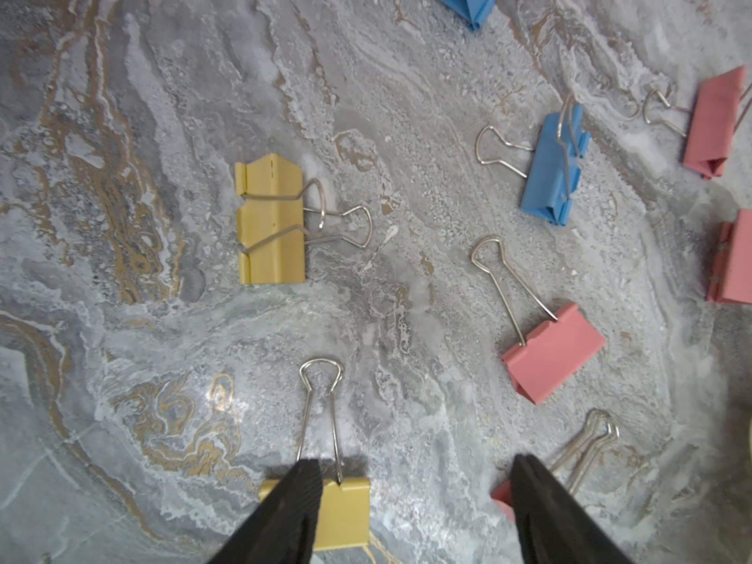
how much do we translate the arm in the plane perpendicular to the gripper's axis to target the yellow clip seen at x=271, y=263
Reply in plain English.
Go 5.9 centimetres left and 3.8 centimetres up.

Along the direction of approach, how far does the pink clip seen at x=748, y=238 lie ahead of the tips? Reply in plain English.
11.0 centimetres more.

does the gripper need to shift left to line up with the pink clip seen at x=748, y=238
no

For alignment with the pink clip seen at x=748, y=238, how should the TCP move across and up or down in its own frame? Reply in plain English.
You'd move 18.9 centimetres right and 3.1 centimetres up.

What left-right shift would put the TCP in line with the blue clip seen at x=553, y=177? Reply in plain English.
My estimate is 6.8 centimetres right.

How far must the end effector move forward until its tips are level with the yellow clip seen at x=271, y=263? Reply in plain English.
About 5.8 centimetres along the axis.

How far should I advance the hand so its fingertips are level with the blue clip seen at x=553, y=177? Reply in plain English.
Approximately 10.1 centimetres.

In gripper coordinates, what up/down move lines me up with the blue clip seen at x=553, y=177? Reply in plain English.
Go 6.3 centimetres up.

